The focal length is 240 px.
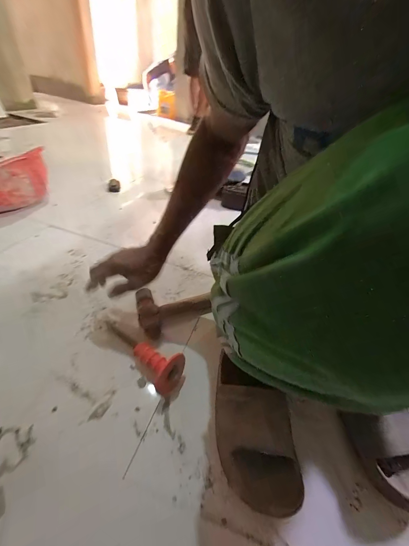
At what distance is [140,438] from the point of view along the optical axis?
378 mm

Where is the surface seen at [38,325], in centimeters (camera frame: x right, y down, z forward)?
(-36.2, 11.4, 51.4)

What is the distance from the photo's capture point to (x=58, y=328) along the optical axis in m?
0.516

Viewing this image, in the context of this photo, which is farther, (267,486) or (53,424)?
(53,424)

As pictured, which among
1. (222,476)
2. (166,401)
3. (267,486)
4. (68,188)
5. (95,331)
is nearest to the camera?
(267,486)

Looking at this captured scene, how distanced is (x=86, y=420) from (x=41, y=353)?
0.569 feet

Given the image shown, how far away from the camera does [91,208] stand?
1001 mm

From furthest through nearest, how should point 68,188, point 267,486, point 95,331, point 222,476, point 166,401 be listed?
1. point 68,188
2. point 95,331
3. point 166,401
4. point 222,476
5. point 267,486

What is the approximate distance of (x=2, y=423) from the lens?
374mm

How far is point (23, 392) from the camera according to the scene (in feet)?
1.360

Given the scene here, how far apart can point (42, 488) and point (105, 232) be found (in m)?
0.665

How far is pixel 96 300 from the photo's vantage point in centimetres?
57.7

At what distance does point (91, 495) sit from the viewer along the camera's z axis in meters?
0.323

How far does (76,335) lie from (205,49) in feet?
1.733

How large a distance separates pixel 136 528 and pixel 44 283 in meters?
0.539

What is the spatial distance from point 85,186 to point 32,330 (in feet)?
2.301

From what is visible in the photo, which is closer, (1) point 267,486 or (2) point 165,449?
(1) point 267,486

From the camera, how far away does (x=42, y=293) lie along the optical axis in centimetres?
58.7

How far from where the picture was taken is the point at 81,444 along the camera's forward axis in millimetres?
366

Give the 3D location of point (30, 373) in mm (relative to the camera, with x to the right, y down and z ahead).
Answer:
(-325, 187, 442)

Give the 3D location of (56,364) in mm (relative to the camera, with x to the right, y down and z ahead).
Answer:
(-290, 178, 460)

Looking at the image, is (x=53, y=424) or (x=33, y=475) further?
(x=53, y=424)

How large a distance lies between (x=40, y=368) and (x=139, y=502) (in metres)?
0.290
